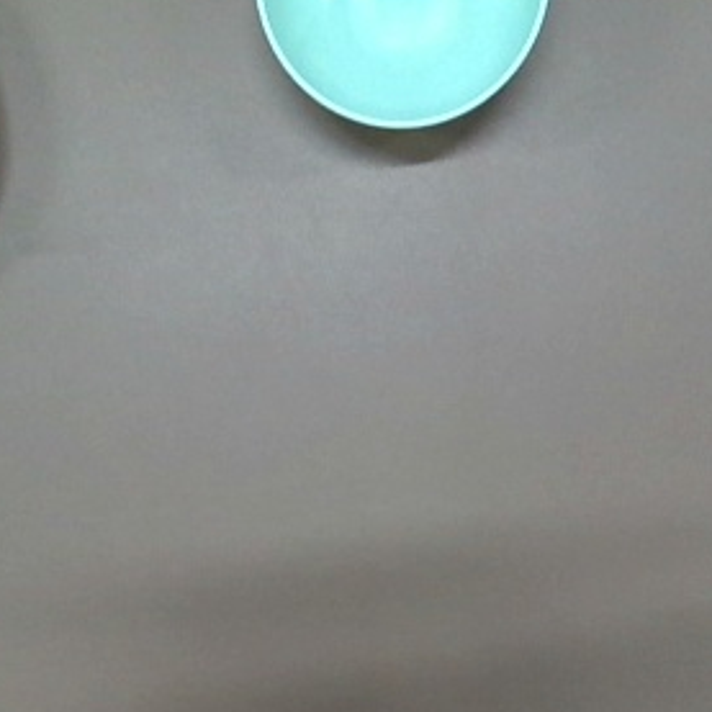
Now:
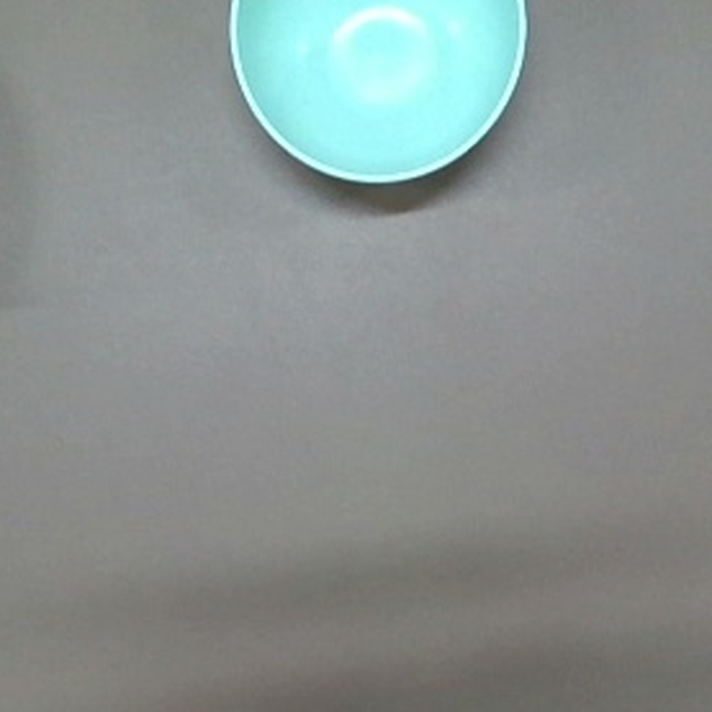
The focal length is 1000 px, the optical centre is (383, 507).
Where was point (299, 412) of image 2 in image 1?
[316, 362]
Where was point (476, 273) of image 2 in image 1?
[495, 224]
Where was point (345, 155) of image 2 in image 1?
[367, 101]
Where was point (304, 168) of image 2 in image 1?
[326, 114]
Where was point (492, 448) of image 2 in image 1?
[508, 400]
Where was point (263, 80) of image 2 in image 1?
[286, 25]
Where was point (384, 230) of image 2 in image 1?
[404, 179]
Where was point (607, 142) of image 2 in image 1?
[629, 94]
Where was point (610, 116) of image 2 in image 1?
[632, 68]
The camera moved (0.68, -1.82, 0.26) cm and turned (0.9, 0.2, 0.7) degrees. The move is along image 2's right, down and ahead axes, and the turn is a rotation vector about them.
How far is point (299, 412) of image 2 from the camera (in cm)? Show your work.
In image 1: (316, 362)
Lens distortion: small
Corrected for the turn = (316, 362) rotated by (-0.9, -0.2, -0.7) degrees = (311, 379)
Disparity in y = 379 - 412 = -33 px
Pixels from centre = 379 - 507 = -128 px
Depth = (focal length · move down - pixels from centre · move ahead) / disparity = (1000 · (-1.82) - (-128) · 0.26) / (-33) = (-1820 - (-33.28)) / (-33) = -1786.72 / (-33) = 54.1 cm
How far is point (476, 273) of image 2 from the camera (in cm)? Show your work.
In image 1: (495, 224)
Lens distortion: small
Corrected for the turn = (495, 224) rotated by (-0.9, -0.2, -0.7) degrees = (488, 240)
Disparity in y = 240 - 273 = -33 px
Pixels from centre = 240 - 507 = -267 px
Depth = (focal length · move down - pixels from centre · move ahead) / disparity = (1000 · (-1.82) - (-267) · 0.26) / (-33) = (-1820 - (-69.42)) / (-33) = -1750.58 / (-33) = 53.0 cm
